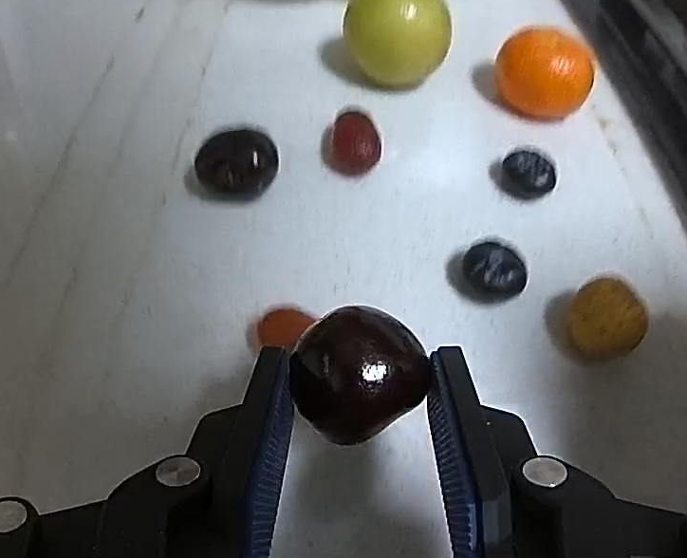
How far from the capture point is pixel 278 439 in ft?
0.321

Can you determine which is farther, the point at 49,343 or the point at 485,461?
the point at 49,343

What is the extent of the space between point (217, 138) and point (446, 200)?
86mm

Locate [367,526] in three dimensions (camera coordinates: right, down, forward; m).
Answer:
(0.006, 0.065, 0.143)

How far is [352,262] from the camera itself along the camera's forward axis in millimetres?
193

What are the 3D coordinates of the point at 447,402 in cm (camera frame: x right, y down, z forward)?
(1.8, 2.2, 9.9)

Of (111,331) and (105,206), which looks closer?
(111,331)

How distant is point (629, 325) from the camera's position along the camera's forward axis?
0.163 m

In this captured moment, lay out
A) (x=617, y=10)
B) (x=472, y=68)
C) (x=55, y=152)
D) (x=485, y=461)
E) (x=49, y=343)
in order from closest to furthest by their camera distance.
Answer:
(x=485, y=461), (x=49, y=343), (x=55, y=152), (x=472, y=68), (x=617, y=10)

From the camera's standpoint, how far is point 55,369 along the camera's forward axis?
160mm

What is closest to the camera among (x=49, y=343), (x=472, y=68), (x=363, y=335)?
(x=363, y=335)

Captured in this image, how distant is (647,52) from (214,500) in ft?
1.103

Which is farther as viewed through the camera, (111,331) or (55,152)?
(55,152)

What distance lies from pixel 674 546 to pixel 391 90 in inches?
8.81

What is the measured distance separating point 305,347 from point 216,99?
159 mm

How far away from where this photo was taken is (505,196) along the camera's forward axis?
8.48 inches

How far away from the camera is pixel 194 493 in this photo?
0.241 feet

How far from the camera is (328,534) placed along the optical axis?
0.141 m

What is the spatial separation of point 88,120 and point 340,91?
11.1 centimetres

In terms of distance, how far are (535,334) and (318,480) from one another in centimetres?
8.3

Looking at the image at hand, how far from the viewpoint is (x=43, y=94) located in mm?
235

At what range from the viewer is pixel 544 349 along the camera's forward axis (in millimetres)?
177

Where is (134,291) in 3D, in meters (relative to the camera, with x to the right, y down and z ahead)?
(-0.067, 0.005, 0.179)
